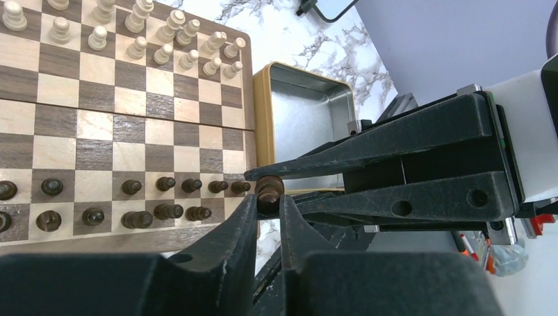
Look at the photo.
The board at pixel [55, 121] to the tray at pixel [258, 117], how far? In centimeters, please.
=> 22.6 centimeters
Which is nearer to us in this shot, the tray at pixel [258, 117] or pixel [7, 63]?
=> pixel [7, 63]
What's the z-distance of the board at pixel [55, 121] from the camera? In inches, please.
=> 10.8 inches
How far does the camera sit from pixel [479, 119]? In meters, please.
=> 0.132 meters
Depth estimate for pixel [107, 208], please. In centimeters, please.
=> 29.0 centimeters
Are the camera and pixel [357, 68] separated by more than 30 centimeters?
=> yes
